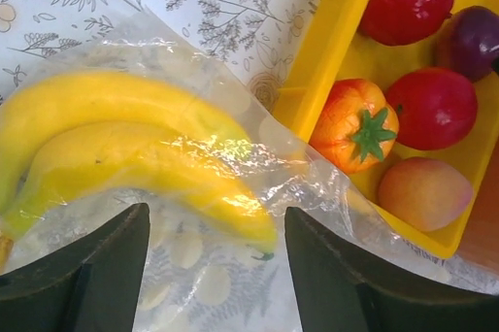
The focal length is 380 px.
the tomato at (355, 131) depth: 28.1 centimetres
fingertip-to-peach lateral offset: 18.8 centimetres to the right
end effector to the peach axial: 12.1 centimetres
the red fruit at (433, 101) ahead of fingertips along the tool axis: 17.3 centimetres
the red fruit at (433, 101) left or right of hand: right
